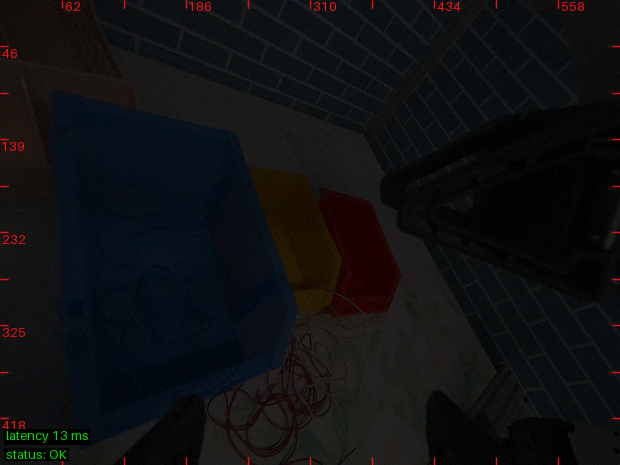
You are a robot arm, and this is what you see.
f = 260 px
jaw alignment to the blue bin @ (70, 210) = 15.9 cm to the left and 3.3 cm up
